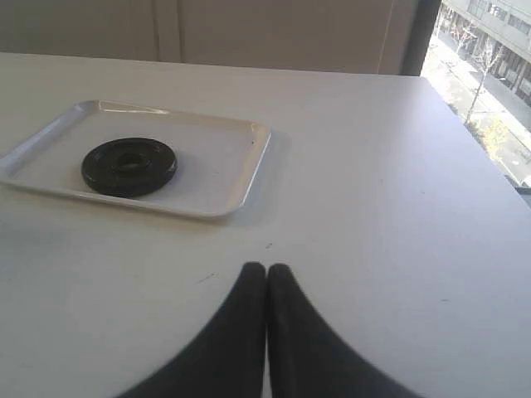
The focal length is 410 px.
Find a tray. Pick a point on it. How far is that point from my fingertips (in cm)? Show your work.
Where the fingertips would meet: pixel (262, 290), depth: about 12.0 cm
Tray: pixel (225, 166), depth: about 43.6 cm
Forward = object depth - fingertip depth = 43.6 - 12.0 = 31.6 cm
Right of the fingertips: about -4.2 cm
Down from the fingertips: about -4.8 cm
Total distance = sqrt(forward^2 + right^2 + down^2) = sqrt(31.6^2 + (-4.2)^2 + (-4.8)^2) = 32.2 cm
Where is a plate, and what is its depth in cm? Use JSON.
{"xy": [129, 166], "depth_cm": 40.7}
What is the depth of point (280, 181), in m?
0.419
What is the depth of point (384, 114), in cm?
56.0
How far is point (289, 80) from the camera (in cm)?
64.1
